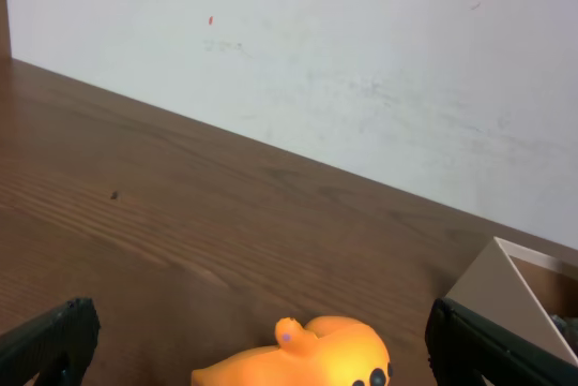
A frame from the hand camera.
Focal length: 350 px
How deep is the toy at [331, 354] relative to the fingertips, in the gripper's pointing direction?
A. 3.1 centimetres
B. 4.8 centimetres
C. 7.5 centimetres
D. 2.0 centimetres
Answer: C
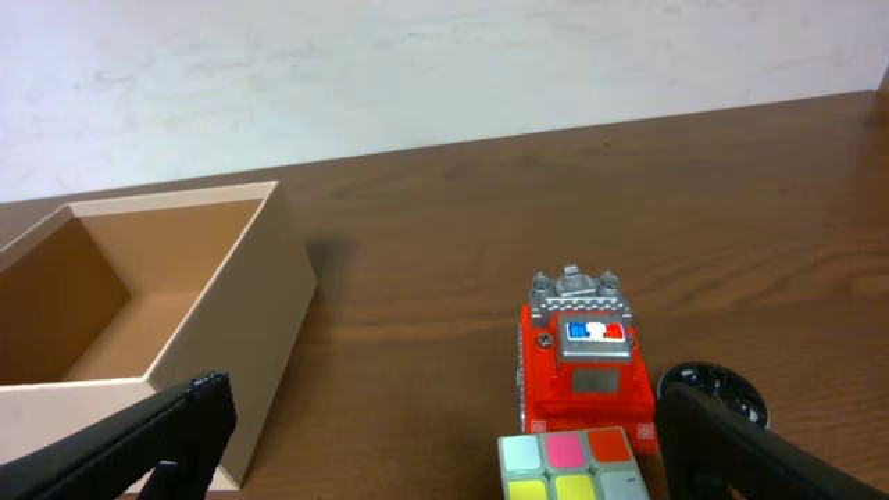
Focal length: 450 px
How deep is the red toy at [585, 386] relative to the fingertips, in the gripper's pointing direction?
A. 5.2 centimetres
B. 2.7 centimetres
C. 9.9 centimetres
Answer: C
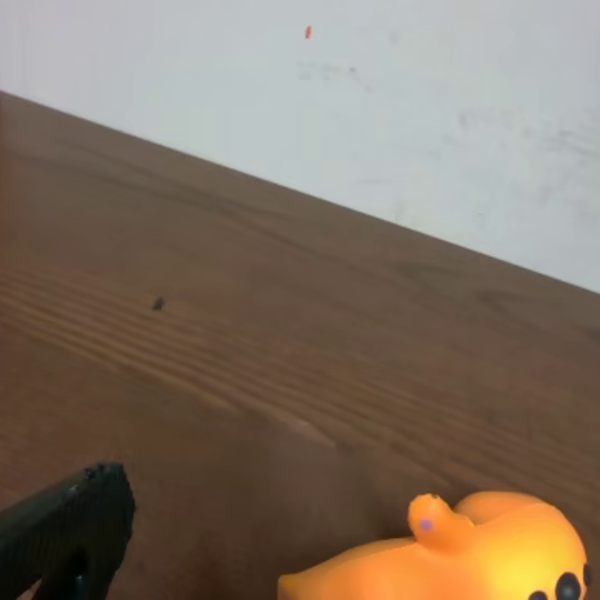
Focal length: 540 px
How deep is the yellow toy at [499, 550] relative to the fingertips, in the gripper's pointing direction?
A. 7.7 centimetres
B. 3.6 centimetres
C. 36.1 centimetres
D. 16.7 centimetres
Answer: A
